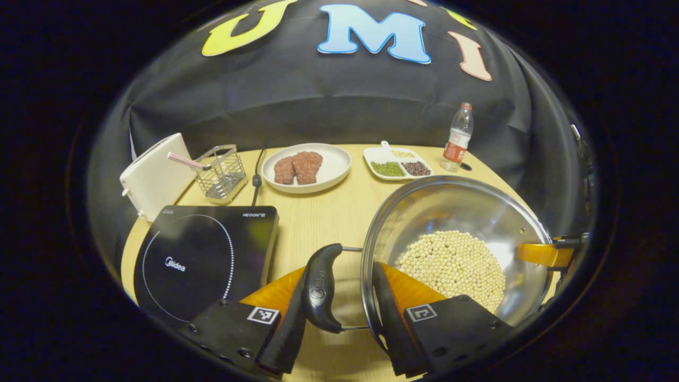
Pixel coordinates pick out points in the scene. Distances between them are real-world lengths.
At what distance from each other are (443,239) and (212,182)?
452 mm

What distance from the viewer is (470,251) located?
0.588 feet

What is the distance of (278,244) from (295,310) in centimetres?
18.4

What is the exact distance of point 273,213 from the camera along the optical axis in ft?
0.733

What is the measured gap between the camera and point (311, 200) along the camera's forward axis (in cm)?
32.3

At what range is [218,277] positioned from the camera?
0.132 metres

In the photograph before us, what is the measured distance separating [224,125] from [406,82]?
603mm

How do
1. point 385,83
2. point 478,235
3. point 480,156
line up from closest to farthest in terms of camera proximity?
point 478,235
point 385,83
point 480,156

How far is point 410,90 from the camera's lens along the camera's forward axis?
39.7cm

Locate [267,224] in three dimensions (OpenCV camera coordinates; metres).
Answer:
(-0.096, 0.045, 0.206)

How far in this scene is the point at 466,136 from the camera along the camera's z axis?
33.2 cm

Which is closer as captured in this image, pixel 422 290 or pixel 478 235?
pixel 422 290

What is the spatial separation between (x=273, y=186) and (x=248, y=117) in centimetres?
31.4

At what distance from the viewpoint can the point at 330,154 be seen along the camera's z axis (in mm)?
447

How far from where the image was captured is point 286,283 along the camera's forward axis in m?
0.103

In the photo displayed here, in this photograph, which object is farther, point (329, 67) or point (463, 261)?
point (329, 67)

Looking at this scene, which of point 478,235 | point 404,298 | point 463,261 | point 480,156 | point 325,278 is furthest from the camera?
point 480,156

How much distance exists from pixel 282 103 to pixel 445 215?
51.3 cm

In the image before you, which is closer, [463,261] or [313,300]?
[313,300]

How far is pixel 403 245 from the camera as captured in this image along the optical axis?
198 mm

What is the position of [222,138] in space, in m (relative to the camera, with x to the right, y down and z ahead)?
(-0.408, -0.220, 0.457)

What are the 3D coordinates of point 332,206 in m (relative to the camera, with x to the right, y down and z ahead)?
(-0.013, 0.025, 0.310)

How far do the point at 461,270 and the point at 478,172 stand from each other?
451 millimetres
